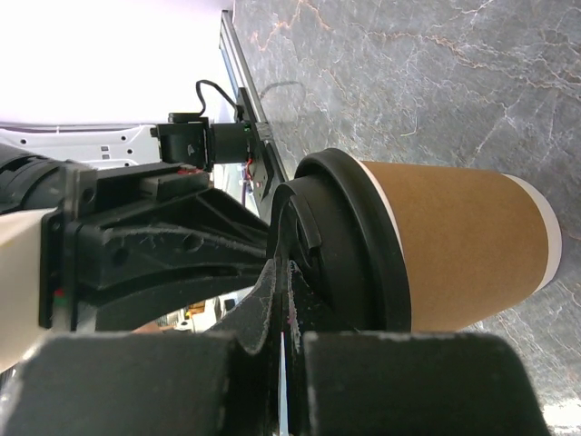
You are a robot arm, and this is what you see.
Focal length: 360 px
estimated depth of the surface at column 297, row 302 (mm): 98
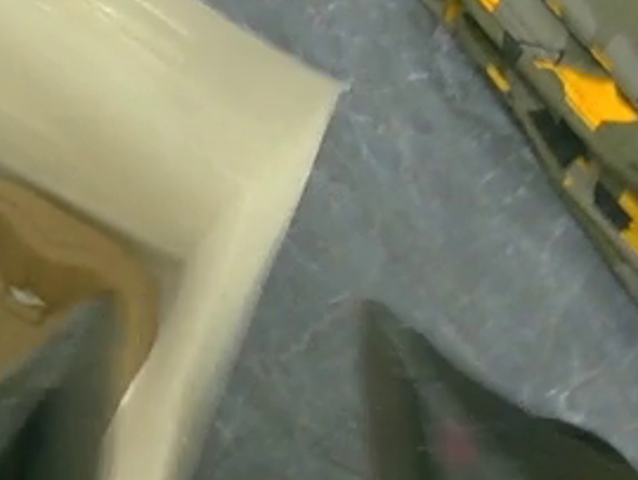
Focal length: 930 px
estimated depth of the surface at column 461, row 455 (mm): 89
